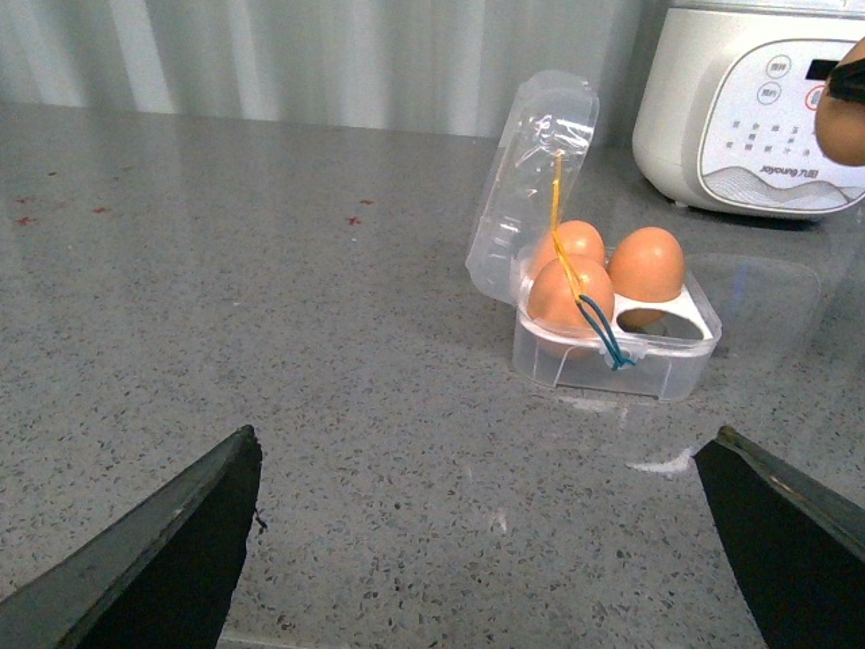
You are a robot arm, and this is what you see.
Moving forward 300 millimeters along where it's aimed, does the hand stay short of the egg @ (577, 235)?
no
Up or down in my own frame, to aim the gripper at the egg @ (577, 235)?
In the tool frame, pointing straight at the egg @ (577, 235) requires the gripper to move down.
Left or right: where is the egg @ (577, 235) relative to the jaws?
With respect to the fingers, the egg @ (577, 235) is located on the right.
